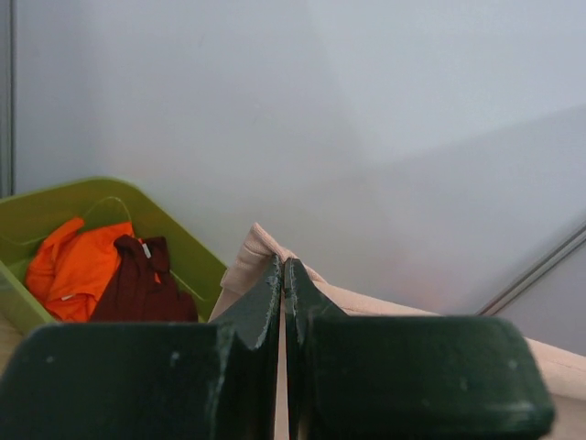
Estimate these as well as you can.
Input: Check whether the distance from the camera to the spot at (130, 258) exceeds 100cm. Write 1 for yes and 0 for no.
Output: 0
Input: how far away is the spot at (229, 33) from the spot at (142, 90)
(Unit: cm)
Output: 17.3cm
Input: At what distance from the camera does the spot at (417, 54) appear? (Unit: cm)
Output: 59.4cm
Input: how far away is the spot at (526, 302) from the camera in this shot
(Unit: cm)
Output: 93.7cm
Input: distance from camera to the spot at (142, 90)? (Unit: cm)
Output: 59.4cm
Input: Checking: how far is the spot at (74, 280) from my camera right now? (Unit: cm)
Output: 59.7cm
